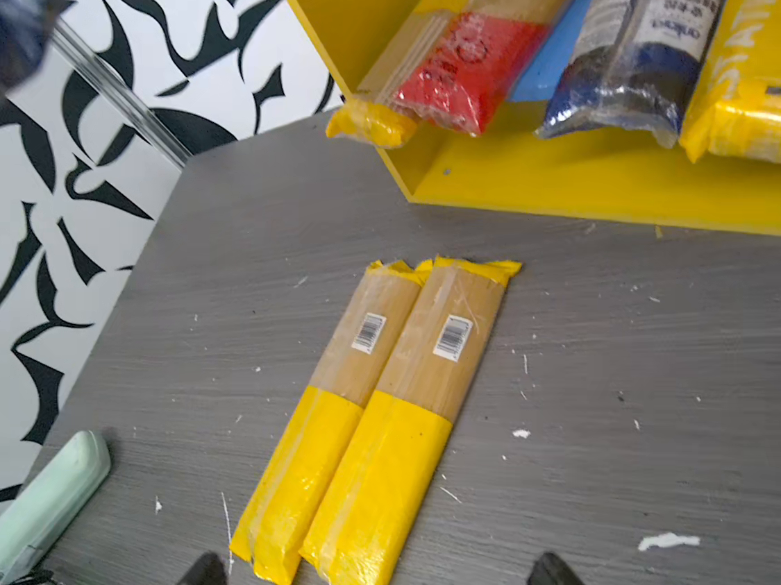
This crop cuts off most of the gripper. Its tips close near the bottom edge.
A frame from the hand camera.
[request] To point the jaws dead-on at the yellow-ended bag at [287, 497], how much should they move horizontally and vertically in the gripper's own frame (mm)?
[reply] It's 82 millimetres to the left and 246 millimetres down.
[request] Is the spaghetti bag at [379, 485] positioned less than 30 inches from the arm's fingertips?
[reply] Yep
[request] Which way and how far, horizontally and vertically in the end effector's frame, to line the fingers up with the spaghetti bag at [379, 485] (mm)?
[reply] In the gripper frame, pointing the fingers straight at the spaghetti bag at [379, 485] calls for a shift of 2 millimetres to the right and 209 millimetres down.
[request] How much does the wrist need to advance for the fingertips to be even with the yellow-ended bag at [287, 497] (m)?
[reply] Around 0.246 metres to go.
